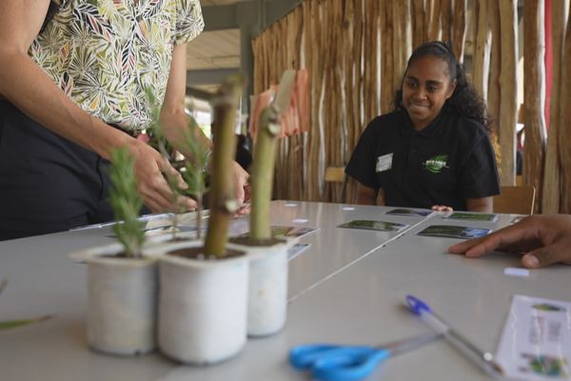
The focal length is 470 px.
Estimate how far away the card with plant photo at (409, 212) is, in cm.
159.8
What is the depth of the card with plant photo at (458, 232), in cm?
117.5
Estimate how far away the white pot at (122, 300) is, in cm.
42.0
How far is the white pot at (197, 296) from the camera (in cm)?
40.1
